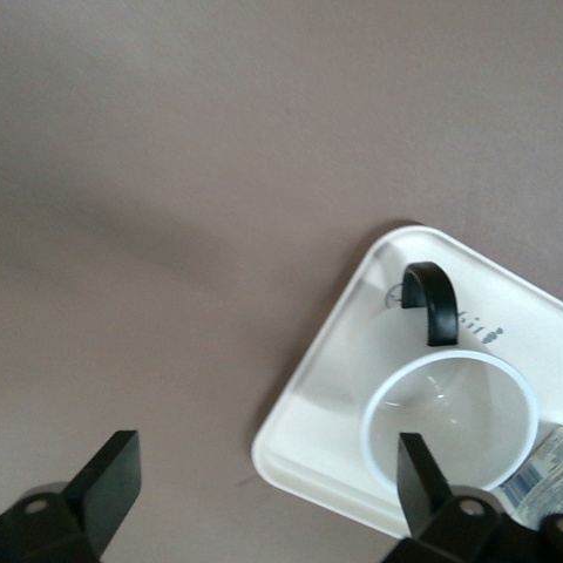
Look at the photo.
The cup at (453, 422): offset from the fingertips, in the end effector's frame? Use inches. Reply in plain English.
The TCP reaches the cup at (453, 422) after a tool-frame translation of 4.4 inches right, 1.4 inches down and 4.9 inches forward.
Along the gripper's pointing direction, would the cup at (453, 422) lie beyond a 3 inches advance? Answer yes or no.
yes
